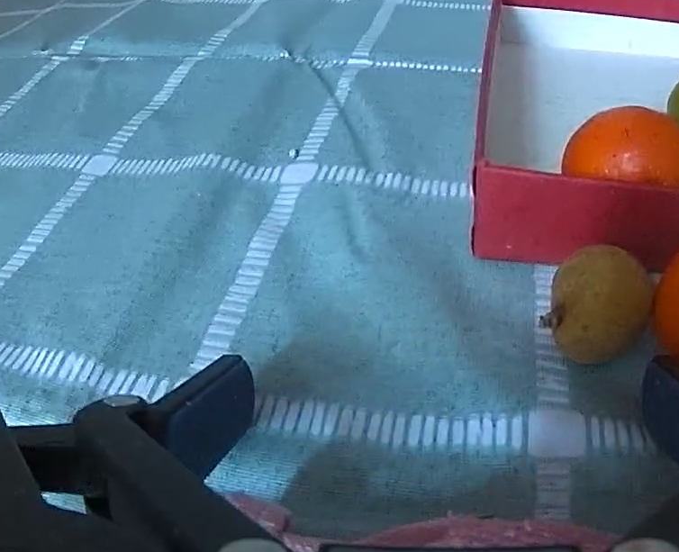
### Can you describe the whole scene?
A teal cloth with a grid of white dashed lines covers the surface, and the dark jaws of a gripper reach in from the bottom. On the right is an open red box with a white inside, holding an orange fruit and part of something green. In front of the box are a brownish round fruit and another orange fruit cut off by the edge of the picture, and something pink shows along the bottom.

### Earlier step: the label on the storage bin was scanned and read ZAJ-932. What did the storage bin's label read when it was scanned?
It read ZAJ-932.

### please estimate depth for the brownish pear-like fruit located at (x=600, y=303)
15.4 cm

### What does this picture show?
A gripper's dark jaws are over a teal cloth with white lines, with some fruit and an open red box on the right.

